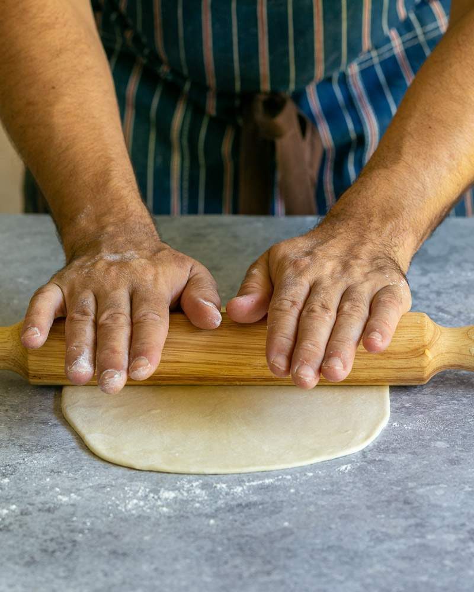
Operator: Less than 35 cm from the camera: is that where the rolled flatbread dough at (226, 426) is? Format: JSON
Robot: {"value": false}
Operator: Tell me the distance from the viewpoint to pixel (106, 221). Report lengths in cm. Format: JSON
Robot: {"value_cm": 98.5}
Operator: In this picture, how far from the camera is pixel (398, 413), in cm? Format: JSON
Robot: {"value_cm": 88.6}
Operator: How far does pixel (345, 493) lie from the point of view of this shot, in cm? Format: JSON
Robot: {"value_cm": 79.9}
